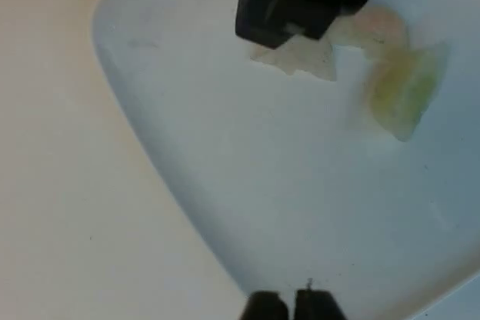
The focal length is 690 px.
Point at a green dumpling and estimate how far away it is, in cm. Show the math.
Location: (405, 87)
Endpoints: (373, 68), (432, 97)
Span in pixels = √((432 - 373)² + (97 - 68)²) = 66 px
Real span ≈ 3.6 cm
Depth = focal length × real span / span in pixels = 690 × 3.6 / 66 = 37.6 cm
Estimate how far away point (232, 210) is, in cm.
36.1
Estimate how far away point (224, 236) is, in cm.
35.8
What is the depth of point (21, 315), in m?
0.342
